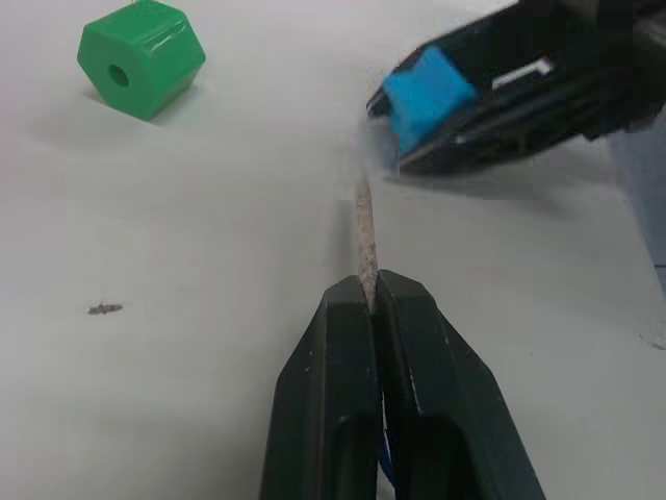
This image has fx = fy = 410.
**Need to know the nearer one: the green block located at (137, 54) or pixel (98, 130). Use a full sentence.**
Of the green block located at (137, 54) and pixel (98, 130), the camera is closer to the green block located at (137, 54).

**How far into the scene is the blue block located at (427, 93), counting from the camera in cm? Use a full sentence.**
The picture puts the blue block located at (427, 93) at a depth of 14 cm.

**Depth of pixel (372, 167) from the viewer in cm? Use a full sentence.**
From where the picture was taken, pixel (372, 167) is about 16 cm away.

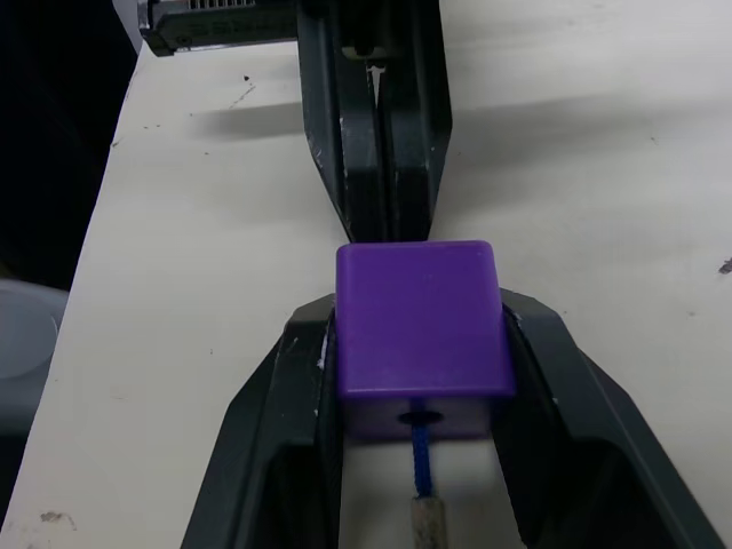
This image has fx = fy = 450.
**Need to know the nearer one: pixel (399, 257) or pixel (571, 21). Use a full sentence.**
Of pixel (399, 257) and pixel (571, 21), the camera is closer to pixel (399, 257).

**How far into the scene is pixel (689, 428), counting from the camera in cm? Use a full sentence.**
The picture puts pixel (689, 428) at a depth of 9 cm.

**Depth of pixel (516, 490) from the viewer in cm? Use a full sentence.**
From where the picture was taken, pixel (516, 490) is about 7 cm away.

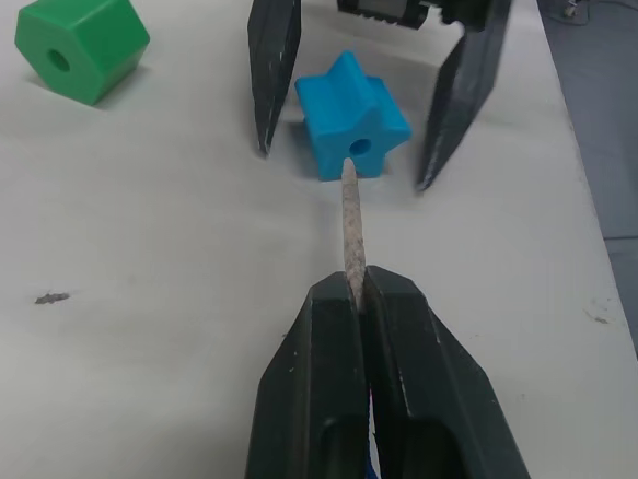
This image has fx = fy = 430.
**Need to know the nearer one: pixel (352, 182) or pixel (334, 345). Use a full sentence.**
Of pixel (352, 182) and pixel (334, 345), the camera is closer to pixel (334, 345).

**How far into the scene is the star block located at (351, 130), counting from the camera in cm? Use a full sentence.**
The picture puts the star block located at (351, 130) at a depth of 13 cm.

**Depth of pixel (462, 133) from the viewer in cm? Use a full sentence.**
From where the picture was taken, pixel (462, 133) is about 14 cm away.

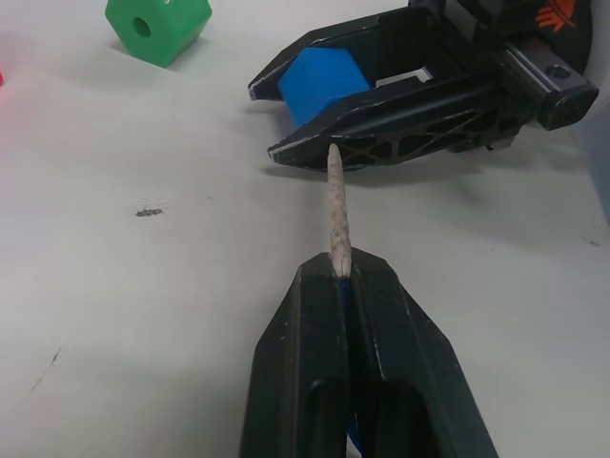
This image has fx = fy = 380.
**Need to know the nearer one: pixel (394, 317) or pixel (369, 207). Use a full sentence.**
Of pixel (394, 317) and pixel (369, 207), the camera is closer to pixel (394, 317).

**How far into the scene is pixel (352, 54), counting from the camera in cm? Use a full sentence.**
The picture puts pixel (352, 54) at a depth of 14 cm.

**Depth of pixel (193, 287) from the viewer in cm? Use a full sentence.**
From where the picture was taken, pixel (193, 287) is about 11 cm away.

